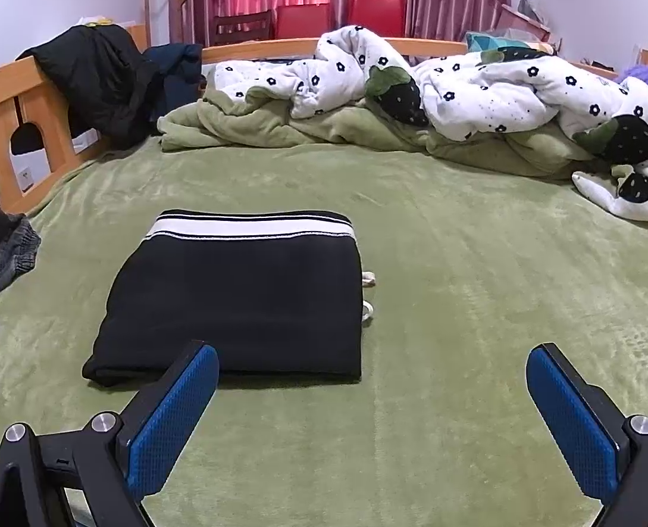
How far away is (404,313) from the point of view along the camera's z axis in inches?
17.48

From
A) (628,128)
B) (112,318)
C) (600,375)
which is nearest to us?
(600,375)

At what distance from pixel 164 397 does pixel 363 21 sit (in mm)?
2416

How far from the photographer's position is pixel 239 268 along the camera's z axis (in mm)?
464

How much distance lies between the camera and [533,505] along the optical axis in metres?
0.235

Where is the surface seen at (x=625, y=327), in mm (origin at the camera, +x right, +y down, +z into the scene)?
(401, 96, 366)

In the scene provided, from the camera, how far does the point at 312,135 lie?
2.984 ft

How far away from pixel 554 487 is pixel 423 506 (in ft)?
0.414

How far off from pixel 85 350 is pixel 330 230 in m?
0.379

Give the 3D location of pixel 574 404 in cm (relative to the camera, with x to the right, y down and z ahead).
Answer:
(6.6, 4.0, 7.7)

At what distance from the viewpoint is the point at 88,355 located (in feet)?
1.294

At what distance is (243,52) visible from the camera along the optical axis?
1.069m

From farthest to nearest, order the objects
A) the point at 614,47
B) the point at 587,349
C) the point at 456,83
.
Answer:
the point at 614,47
the point at 456,83
the point at 587,349

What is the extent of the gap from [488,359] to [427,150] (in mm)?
606

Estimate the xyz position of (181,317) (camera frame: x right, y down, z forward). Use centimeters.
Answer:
(-17.0, 6.5, 40.9)

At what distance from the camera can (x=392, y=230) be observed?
1.950 ft

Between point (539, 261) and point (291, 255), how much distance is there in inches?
14.83

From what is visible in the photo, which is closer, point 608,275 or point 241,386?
point 241,386

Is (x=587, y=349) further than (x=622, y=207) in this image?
No

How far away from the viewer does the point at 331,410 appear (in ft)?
1.128

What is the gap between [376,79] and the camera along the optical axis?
81.6 cm

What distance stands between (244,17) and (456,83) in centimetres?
201.2

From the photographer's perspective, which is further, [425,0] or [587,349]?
[425,0]
